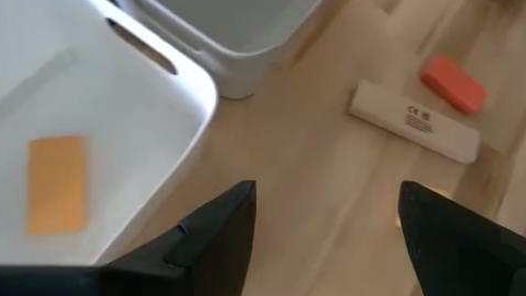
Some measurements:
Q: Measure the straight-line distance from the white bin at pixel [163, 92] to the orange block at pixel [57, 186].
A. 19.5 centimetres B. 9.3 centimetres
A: B
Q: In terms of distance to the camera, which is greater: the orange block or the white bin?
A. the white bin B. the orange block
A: A
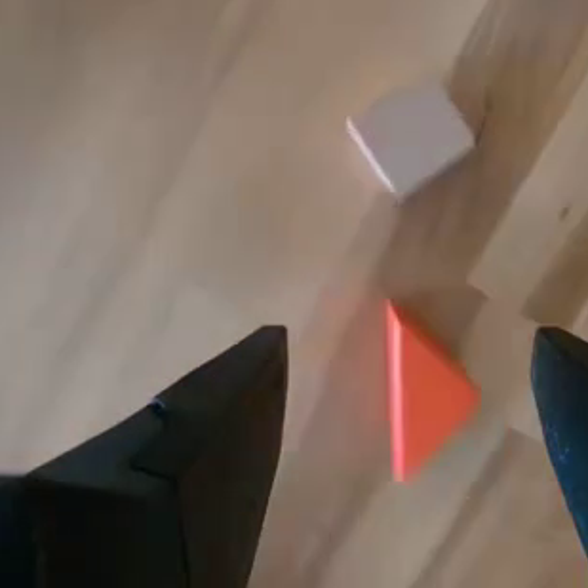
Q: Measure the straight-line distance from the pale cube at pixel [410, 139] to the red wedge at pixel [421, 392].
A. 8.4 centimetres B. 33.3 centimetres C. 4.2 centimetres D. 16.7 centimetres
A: A
